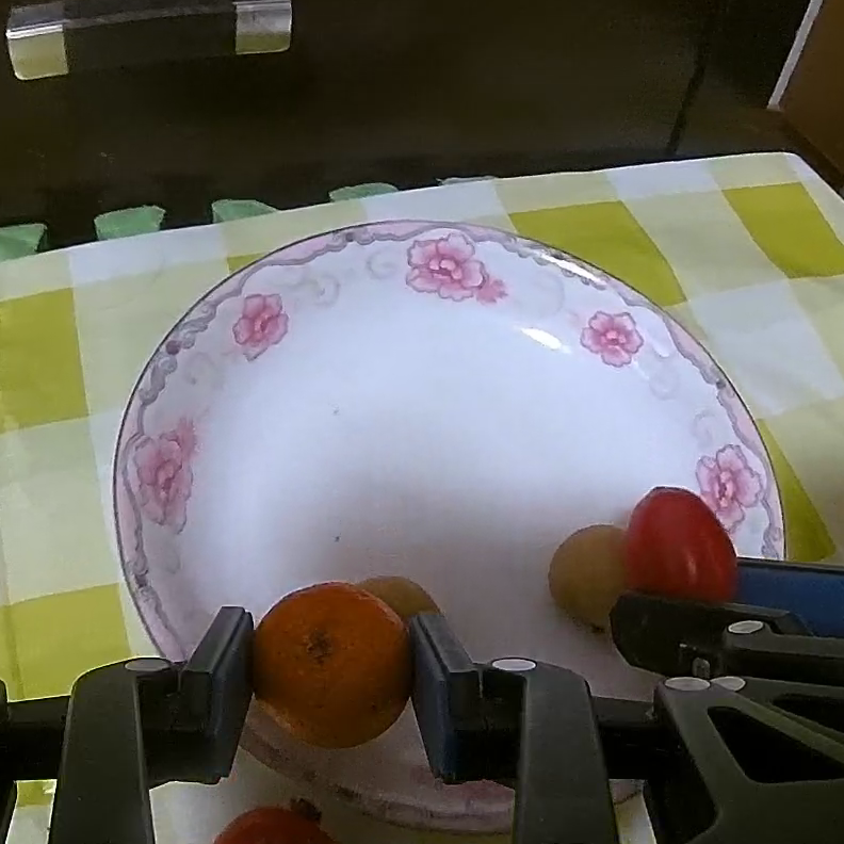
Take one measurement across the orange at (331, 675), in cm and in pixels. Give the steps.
Real span ≈ 3.1 cm
Opposite edges: (331, 582), (331, 748)
Span in pixels = 748 - 582 = 166 px
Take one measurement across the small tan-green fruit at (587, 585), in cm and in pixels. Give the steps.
Real span ≈ 2.7 cm
Opposite edges: (587, 528), (587, 627)
Span in pixels = 627 - 528 = 99 px
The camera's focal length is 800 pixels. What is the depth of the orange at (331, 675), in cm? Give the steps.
Distance = focal length × real span / span in pixels = 800 × 3.1 / 166 = 14.9 cm
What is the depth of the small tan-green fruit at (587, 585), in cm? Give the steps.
Distance = focal length × real span / span in pixels = 800 × 2.7 / 99 = 21.8 cm
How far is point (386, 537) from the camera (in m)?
0.220
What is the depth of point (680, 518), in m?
0.171
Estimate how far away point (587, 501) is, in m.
0.230
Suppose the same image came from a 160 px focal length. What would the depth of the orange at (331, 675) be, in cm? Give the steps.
Distance = focal length × real span / span in pixels = 160 × 3.1 / 166 = 3.0 cm
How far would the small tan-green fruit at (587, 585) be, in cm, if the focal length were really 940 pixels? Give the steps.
Distance = focal length × real span / span in pixels = 940 × 2.7 / 99 = 25.6 cm
